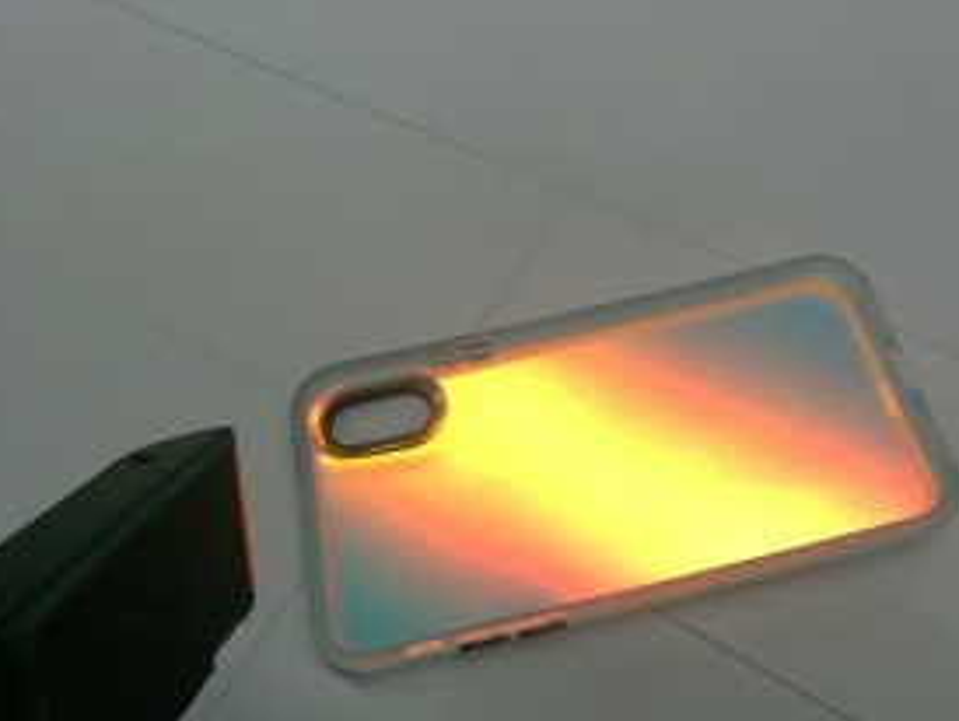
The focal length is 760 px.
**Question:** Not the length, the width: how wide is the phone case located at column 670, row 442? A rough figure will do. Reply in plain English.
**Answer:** The phone case located at column 670, row 442: about 8 cm.

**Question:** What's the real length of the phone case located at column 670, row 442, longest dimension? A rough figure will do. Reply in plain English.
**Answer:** 16 cm or so.

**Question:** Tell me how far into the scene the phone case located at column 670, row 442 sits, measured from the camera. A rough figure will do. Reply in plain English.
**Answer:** Around 19 cm.

